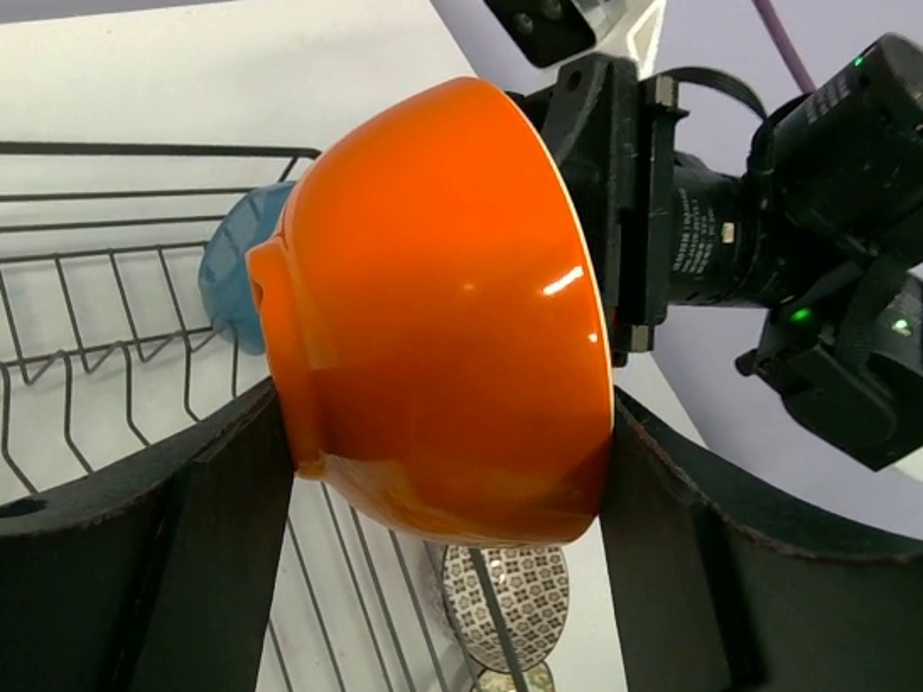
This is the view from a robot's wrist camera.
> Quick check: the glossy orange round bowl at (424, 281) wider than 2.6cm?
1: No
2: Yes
2
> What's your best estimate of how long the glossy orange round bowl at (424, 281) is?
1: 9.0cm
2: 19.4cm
1
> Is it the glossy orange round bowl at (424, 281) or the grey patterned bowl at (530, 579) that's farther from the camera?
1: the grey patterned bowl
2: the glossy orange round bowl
1
